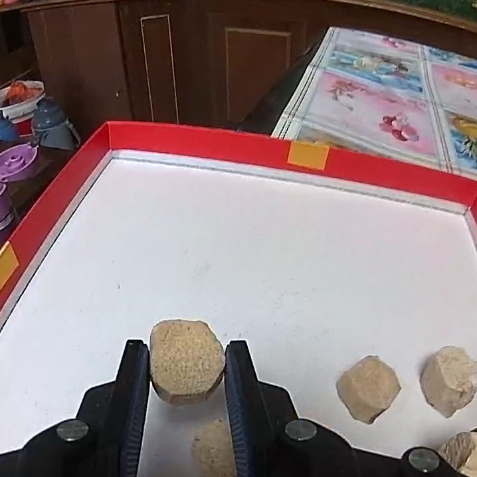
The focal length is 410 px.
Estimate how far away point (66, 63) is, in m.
1.431
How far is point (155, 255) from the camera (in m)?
0.213
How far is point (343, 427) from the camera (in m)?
0.143
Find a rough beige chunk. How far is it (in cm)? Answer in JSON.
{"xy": [185, 349], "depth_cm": 11.6}
